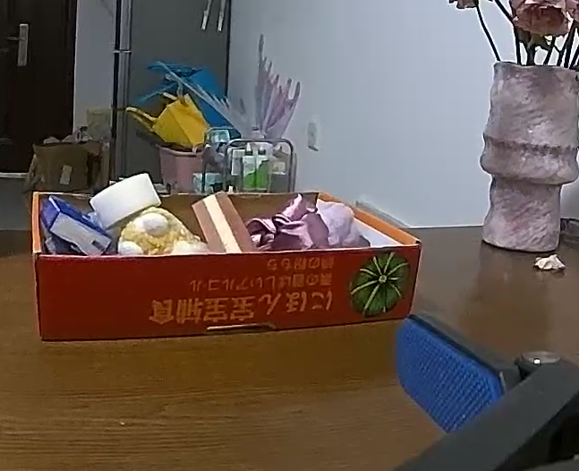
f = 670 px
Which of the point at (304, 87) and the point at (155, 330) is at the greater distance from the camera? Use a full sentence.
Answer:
Comparing the point at (304, 87) with the point at (155, 330), the object at greater depth is the point at (304, 87).
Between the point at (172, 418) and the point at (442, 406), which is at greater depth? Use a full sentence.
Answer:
From the camera's viewpoint, the farther of the point at (172, 418) and the point at (442, 406) is the point at (172, 418).
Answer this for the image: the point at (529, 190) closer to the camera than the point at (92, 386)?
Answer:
No
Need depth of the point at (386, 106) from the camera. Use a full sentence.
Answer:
Along the camera's viewing axis, the point at (386, 106) is 170.2 centimetres out.
